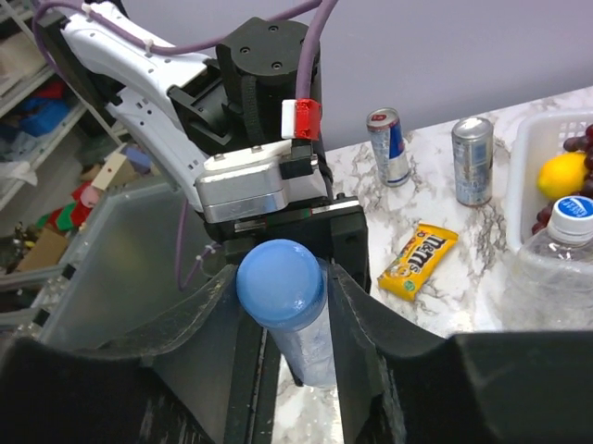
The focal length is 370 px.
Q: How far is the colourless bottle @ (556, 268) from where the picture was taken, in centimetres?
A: 30.2cm
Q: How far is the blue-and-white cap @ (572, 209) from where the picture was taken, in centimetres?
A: 28.0cm
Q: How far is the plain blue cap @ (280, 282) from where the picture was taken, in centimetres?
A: 13.2cm
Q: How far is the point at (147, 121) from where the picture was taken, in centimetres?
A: 48.0cm
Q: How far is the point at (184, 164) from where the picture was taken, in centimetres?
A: 51.3cm
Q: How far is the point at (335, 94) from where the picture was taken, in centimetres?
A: 74.8cm
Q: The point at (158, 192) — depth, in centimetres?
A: 95.4cm
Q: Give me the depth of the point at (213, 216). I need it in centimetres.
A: 17.8cm
